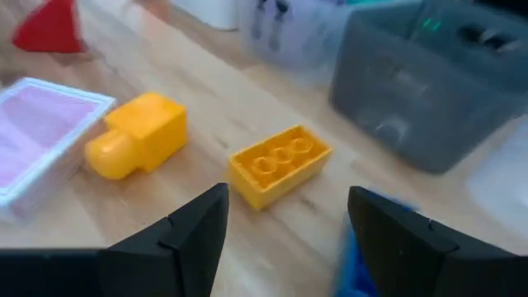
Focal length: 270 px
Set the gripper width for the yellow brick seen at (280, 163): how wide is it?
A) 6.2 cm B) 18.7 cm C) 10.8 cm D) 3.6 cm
D) 3.6 cm
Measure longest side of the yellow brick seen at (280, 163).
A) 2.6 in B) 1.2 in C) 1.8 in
A) 2.6 in
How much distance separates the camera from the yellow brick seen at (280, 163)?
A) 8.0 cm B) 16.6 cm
B) 16.6 cm
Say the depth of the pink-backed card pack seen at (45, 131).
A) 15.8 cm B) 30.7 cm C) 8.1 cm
A) 15.8 cm
